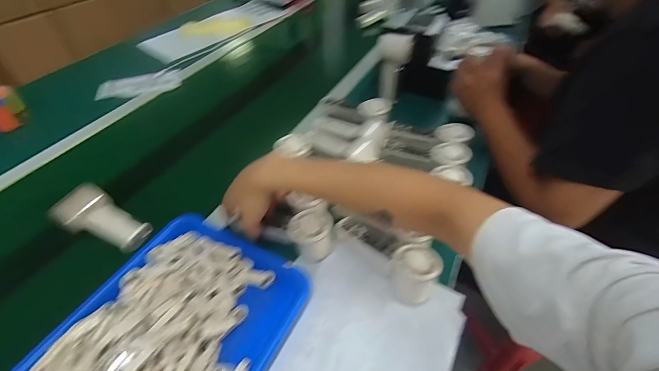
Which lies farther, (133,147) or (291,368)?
(133,147)

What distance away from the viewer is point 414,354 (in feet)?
1.25

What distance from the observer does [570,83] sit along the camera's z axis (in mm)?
728

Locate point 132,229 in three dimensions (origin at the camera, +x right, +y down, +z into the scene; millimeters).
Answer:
(-308, 68, 488)

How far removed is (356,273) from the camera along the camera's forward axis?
44.2 cm

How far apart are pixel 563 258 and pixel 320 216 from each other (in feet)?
0.94

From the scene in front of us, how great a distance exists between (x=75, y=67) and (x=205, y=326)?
96.2 centimetres

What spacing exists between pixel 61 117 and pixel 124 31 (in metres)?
1.72

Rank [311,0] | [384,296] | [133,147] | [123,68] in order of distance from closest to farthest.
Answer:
[384,296] → [133,147] → [123,68] → [311,0]

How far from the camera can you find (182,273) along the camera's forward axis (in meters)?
0.43

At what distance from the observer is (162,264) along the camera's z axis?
44.6cm

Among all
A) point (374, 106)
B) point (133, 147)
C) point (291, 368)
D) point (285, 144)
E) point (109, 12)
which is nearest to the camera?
point (291, 368)

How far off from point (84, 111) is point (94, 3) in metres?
1.63

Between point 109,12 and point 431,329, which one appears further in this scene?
point 109,12

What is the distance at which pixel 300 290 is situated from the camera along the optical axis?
0.43 metres

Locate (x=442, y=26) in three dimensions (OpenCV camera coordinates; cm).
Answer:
(25.3, -35.6, 69.8)

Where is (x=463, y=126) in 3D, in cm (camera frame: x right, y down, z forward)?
(24.2, -10.7, 56.4)

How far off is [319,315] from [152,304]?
21.5 cm

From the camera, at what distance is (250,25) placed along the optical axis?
1.08 m

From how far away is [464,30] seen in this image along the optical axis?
982 mm

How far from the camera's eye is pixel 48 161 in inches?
26.01

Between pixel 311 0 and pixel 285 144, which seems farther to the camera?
pixel 311 0

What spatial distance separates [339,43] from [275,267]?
80.60 inches
